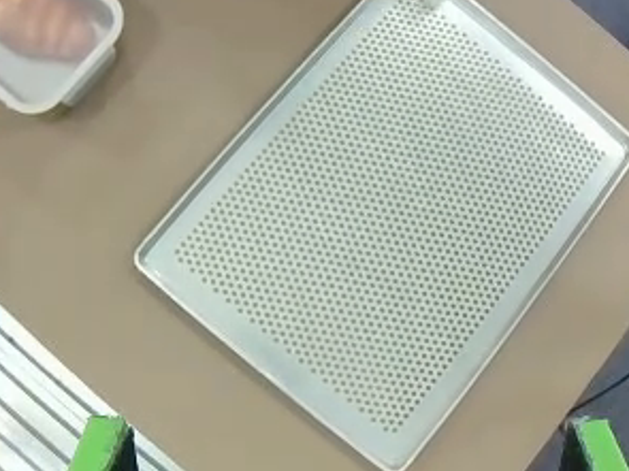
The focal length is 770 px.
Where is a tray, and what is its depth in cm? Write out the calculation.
Location: (369, 239)
Edges: (261, 371), (530, 49)
Apparent size = √((530 - 261)² + (371 - 49)²) = 420 px
Actual size ≈ 40.6 cm
Depth = focal length × actual size / apparent size = 770 × 40.6 / 420 = 74.4 cm
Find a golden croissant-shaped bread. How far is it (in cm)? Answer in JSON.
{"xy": [28, 11], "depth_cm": 65.5}
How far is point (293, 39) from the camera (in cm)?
72.3
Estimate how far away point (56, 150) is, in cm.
68.0
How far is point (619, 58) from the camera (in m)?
0.77
